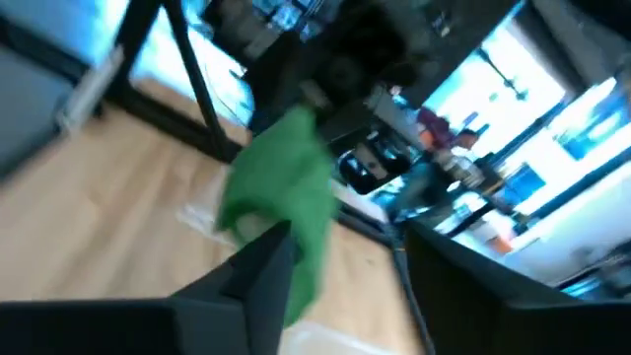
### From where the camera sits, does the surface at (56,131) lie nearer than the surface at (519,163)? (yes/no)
Yes

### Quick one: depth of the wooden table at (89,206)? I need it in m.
About 0.41 m

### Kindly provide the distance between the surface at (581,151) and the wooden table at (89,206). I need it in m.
About 4.30 m

